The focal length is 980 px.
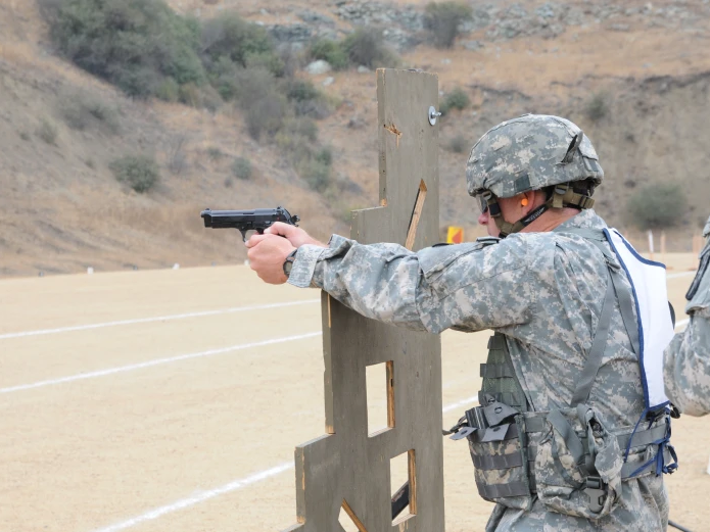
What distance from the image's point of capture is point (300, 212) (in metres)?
36.8

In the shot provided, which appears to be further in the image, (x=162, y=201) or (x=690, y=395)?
(x=162, y=201)

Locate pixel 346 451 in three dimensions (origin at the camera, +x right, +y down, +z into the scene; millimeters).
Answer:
(-28, 641, 3394)

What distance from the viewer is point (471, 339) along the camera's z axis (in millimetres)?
12845

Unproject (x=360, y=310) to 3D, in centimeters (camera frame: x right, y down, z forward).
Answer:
(1, 13, 284)

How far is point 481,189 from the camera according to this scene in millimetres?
2969

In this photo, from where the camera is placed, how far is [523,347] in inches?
109

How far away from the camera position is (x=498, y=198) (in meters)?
2.96

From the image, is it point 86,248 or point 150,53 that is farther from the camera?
point 150,53

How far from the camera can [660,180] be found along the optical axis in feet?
145

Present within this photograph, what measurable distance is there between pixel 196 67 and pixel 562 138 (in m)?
42.5

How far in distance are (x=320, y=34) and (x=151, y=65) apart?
1507cm

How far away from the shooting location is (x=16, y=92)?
1291 inches

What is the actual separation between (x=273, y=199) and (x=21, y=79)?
9772 millimetres

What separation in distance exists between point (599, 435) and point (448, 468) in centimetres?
430

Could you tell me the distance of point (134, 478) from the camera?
639 cm

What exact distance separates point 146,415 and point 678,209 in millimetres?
38086

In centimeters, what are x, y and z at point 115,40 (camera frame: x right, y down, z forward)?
(-980, -925, 4029)

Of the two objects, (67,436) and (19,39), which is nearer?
(67,436)

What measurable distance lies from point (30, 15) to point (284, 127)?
11.5 m

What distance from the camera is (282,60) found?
163 ft

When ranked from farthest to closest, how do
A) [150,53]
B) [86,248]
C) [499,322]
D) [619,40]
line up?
[619,40] → [150,53] → [86,248] → [499,322]

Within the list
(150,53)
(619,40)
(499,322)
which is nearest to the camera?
(499,322)
